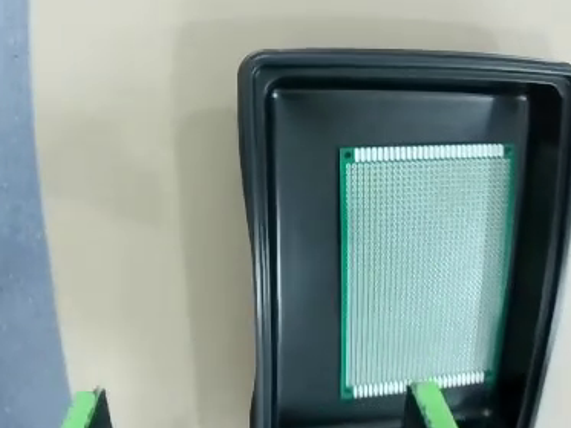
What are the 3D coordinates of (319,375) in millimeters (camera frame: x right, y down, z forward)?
(16, 75, 250)

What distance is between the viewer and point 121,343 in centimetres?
23.8

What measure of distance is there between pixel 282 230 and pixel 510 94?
11.5 centimetres

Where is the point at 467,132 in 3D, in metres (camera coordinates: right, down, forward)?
(0.078, -0.035, 0.227)

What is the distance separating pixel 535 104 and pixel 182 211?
0.16 meters

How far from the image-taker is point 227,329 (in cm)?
24.1

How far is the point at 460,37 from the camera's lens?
22.0cm

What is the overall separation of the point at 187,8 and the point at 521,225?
172mm

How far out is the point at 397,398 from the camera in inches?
10.18

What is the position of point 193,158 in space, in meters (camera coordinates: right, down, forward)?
(-0.037, -0.023, 0.221)

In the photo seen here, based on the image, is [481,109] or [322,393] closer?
[481,109]

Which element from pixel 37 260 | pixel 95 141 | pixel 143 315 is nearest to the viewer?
pixel 95 141

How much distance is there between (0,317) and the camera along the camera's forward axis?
1.11 metres

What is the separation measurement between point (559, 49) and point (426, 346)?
0.15 meters

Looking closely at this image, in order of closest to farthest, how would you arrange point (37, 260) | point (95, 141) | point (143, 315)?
point (95, 141) < point (143, 315) < point (37, 260)

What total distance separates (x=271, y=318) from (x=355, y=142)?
0.08 metres

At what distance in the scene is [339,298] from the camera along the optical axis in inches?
9.50

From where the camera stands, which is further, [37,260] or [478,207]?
[37,260]

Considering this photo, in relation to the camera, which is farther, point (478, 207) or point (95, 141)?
point (478, 207)

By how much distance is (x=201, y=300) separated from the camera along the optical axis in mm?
237

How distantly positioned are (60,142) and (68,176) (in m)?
0.01

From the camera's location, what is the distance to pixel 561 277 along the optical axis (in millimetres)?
218

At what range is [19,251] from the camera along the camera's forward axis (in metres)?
1.08
